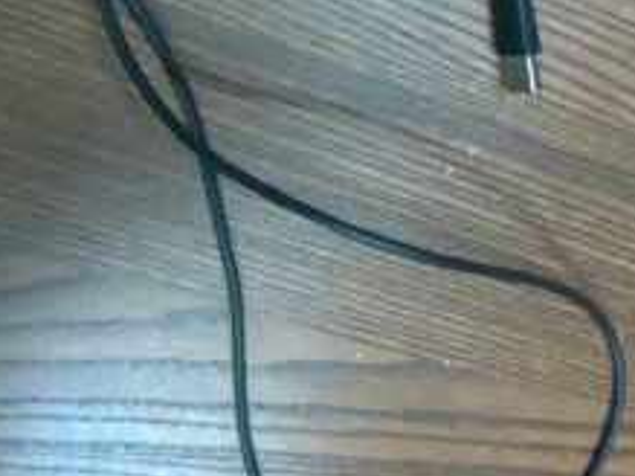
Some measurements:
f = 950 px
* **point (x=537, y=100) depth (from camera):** 0.319 metres
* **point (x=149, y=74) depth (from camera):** 0.299 metres
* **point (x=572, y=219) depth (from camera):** 0.337 metres
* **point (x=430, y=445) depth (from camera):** 0.362 metres
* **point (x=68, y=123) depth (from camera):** 0.301 metres
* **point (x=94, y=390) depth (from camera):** 0.335 metres
